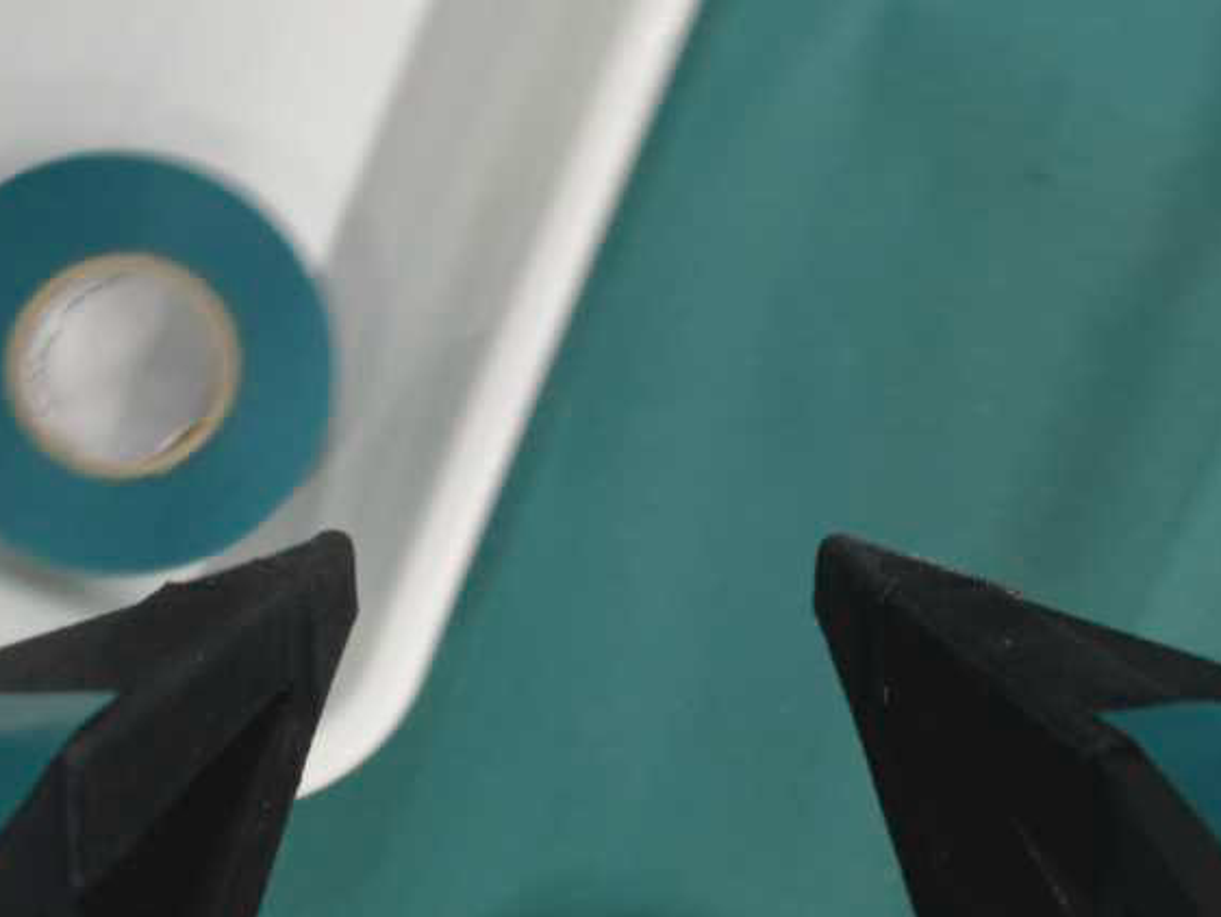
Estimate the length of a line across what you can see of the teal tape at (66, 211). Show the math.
Real size ≈ 7.1 cm
Edge pixels: (119, 155), (119, 570)
Size in the image = 570 - 155 = 415 px
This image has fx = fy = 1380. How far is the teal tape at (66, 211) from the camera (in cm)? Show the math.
Depth = focal length · real size / size in the image = 1380 · 7.1 / 415 = 23.6 cm
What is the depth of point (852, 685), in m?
0.152
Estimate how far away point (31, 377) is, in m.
0.239
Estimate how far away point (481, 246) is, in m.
0.245
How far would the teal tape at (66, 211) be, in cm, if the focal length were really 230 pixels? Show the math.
Depth = focal length · real size / size in the image = 230 · 7.1 / 415 = 3.9 cm
